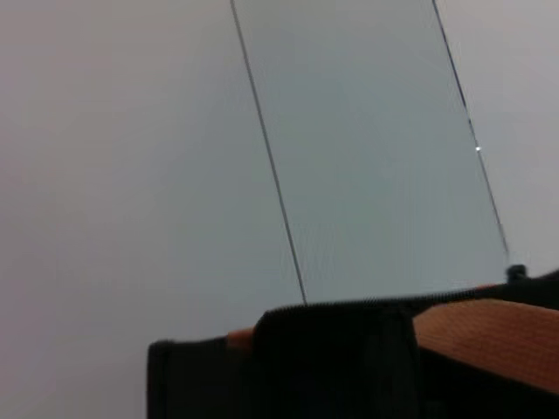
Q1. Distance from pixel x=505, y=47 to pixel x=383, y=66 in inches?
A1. 7.3

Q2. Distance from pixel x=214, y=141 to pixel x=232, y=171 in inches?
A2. 1.5

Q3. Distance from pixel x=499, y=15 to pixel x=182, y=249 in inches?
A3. 21.8

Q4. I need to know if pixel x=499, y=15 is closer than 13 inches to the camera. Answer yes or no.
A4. no

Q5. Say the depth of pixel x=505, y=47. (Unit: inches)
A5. 29.4

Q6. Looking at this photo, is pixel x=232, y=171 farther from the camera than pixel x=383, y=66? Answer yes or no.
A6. no

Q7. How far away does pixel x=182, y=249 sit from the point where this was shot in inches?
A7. 21.1

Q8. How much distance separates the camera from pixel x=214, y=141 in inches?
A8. 22.9

